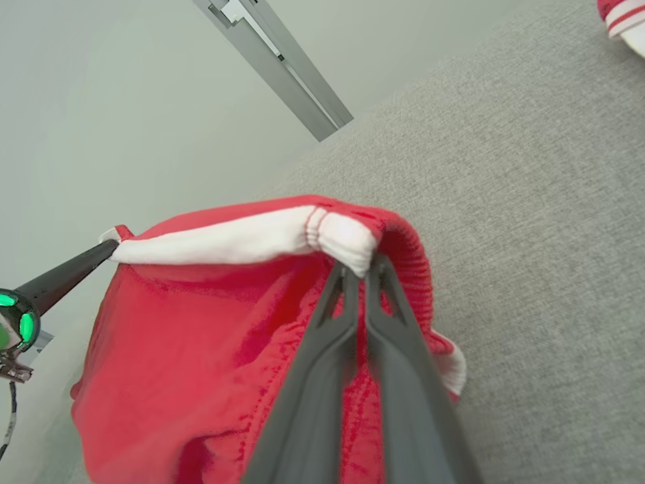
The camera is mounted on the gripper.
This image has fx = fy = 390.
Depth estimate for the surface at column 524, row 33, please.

about 9.7 inches

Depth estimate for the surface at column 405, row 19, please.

about 21.6 inches

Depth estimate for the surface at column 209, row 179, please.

about 29.8 inches

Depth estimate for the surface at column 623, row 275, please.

about 4.5 inches

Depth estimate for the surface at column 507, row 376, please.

about 4.7 inches

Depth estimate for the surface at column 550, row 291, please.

about 5.0 inches

